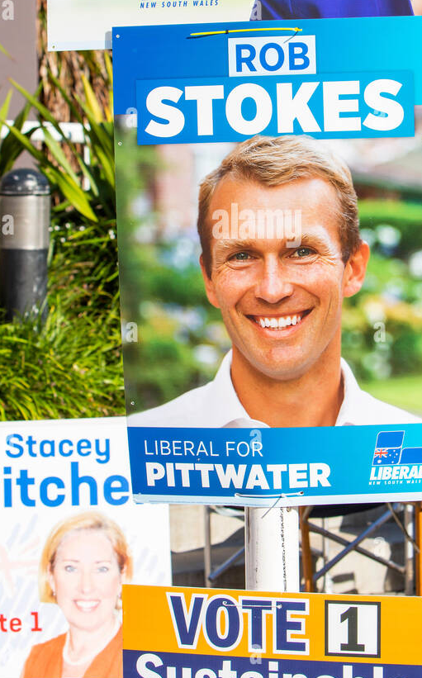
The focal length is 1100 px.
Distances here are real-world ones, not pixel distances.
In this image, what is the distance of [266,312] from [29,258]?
10.7ft

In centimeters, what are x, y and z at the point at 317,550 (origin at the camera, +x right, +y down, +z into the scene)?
(50, 98, 519)

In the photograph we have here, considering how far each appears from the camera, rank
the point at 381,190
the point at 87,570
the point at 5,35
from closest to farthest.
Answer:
the point at 381,190 → the point at 87,570 → the point at 5,35

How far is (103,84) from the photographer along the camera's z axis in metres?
7.91

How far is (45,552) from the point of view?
150 inches

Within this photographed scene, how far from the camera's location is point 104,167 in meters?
6.45

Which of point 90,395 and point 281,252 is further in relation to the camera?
point 90,395

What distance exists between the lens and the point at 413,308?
7.70 ft

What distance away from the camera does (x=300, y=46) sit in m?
2.29

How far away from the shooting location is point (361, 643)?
2503 millimetres

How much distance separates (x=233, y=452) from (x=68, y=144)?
4781 millimetres

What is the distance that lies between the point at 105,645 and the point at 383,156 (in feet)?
7.12

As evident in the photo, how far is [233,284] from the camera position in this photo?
7.87 feet

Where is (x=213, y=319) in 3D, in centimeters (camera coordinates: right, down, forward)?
(1, -4, 242)

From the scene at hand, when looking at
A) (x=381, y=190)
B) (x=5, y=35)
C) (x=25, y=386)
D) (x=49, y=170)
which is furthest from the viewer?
(x=5, y=35)

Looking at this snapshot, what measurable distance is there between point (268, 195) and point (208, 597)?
93cm

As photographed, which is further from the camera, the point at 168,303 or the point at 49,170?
the point at 49,170

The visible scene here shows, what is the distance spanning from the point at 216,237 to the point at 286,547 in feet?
2.60

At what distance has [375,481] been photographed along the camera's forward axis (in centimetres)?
240

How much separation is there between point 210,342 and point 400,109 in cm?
65

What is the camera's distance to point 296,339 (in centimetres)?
241

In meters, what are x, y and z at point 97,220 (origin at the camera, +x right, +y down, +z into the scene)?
(-0.66, -0.70, 6.41)

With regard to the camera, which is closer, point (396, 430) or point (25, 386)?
point (396, 430)
